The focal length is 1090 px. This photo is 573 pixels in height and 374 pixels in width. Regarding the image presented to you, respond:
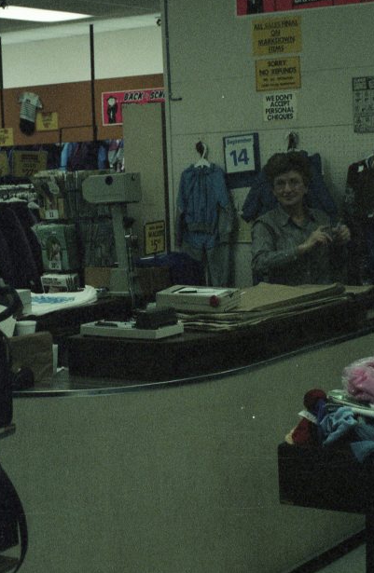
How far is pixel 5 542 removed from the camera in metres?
2.27

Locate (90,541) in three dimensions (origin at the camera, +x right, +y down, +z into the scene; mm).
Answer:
(-306, 807, 3415)

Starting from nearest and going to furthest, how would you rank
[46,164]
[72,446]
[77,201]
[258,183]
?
[72,446], [258,183], [77,201], [46,164]

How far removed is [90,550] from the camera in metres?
3.42

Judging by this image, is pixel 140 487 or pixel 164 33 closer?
pixel 140 487

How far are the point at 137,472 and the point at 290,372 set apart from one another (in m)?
0.84

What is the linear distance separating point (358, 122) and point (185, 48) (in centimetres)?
109

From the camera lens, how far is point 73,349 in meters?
3.69

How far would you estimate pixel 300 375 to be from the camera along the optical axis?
409cm

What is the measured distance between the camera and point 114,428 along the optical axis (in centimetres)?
341

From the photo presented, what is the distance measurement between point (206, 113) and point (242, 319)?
238 centimetres

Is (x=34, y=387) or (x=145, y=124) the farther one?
(x=145, y=124)

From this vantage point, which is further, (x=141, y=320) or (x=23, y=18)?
(x=23, y=18)

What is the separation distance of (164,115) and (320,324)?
8.73 feet

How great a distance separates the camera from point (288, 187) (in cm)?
514

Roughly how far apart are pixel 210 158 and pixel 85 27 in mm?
7392

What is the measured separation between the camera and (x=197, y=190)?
19.5 ft

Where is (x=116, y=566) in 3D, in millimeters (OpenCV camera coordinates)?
(-225, 893, 3436)

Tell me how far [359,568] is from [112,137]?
9.44 meters

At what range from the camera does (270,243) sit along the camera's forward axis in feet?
17.0

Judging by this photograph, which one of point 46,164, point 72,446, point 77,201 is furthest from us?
point 46,164

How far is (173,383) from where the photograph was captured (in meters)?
3.49

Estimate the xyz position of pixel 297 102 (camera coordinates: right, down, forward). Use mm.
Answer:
(566, -950, 5673)
